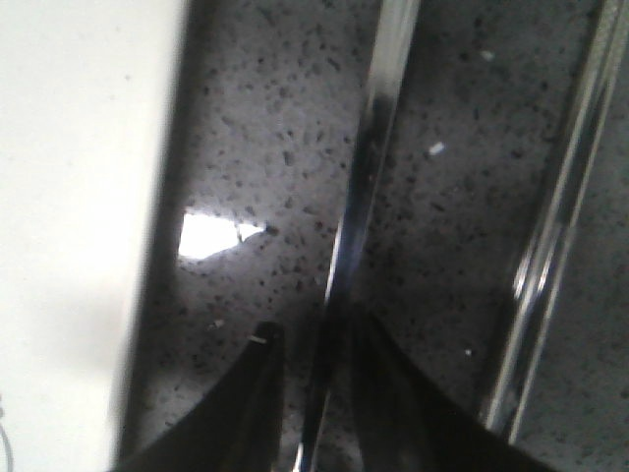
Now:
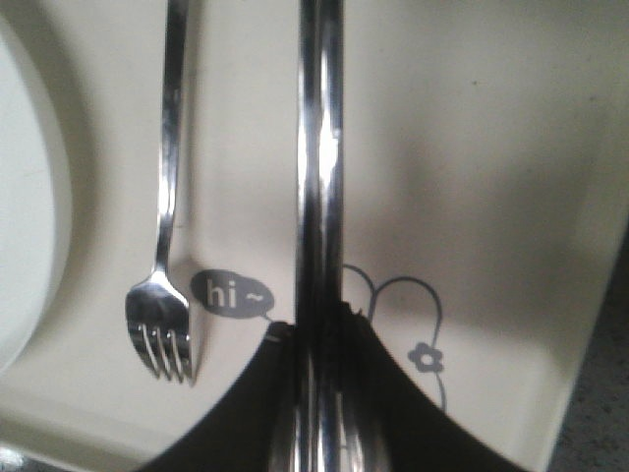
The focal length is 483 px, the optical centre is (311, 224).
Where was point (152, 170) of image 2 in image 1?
out of view
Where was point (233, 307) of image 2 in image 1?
out of view
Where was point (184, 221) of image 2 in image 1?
out of view
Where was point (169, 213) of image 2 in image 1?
out of view
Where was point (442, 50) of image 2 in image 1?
out of view
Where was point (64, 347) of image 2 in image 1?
out of view
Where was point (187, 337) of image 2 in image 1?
out of view
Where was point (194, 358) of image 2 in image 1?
out of view
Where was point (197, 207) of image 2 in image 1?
out of view
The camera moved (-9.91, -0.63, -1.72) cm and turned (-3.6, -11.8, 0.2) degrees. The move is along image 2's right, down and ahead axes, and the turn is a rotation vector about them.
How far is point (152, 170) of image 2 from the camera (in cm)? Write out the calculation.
In image 1: out of view, so can't triangulate
Estimated depth ≈ 17.2 cm
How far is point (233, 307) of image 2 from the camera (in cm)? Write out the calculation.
In image 1: out of view, so can't triangulate
Estimated depth ≈ 17.8 cm
